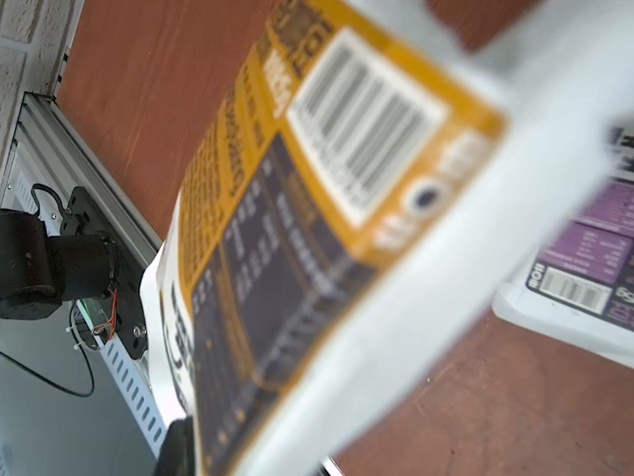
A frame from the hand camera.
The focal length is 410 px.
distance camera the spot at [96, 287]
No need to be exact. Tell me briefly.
The range from the camera to the spot at [96, 287] is 38 cm.
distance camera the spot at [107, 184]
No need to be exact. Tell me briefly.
The range from the camera to the spot at [107, 184] is 42 cm.
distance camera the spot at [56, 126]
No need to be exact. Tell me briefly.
The range from the camera to the spot at [56, 126] is 47 cm.
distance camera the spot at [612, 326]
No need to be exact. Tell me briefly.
The range from the camera to the spot at [612, 326] is 22 cm.
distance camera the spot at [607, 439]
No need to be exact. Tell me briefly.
The range from the camera to the spot at [607, 439] is 23 cm.
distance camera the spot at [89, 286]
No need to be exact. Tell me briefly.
The range from the camera to the spot at [89, 286] is 37 cm.
